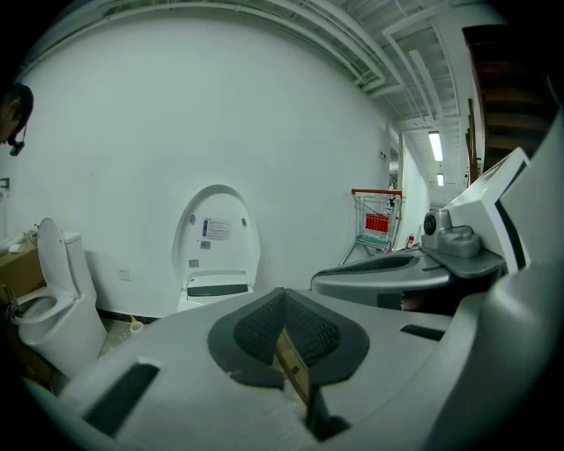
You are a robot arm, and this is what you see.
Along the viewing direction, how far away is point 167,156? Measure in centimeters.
55.5 cm

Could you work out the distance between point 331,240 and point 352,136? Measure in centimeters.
106.7 cm

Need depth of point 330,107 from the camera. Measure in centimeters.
96.1 cm

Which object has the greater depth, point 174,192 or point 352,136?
point 352,136

